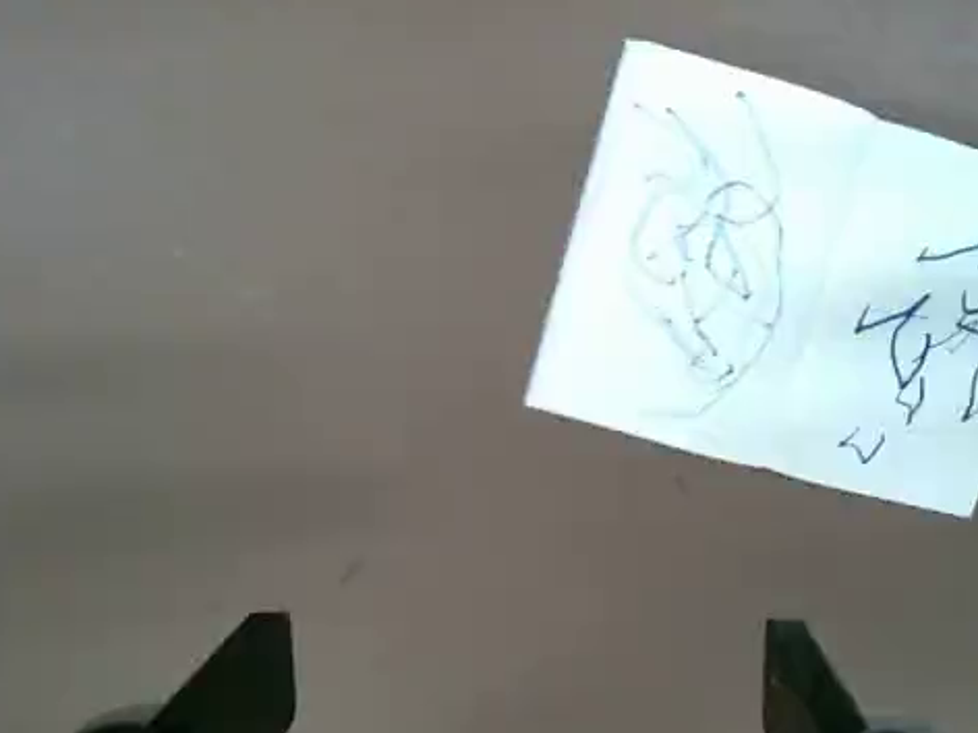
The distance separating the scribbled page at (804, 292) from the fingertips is 0.338 m.
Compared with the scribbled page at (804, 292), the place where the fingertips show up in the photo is lower.
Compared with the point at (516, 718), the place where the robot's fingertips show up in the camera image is higher.
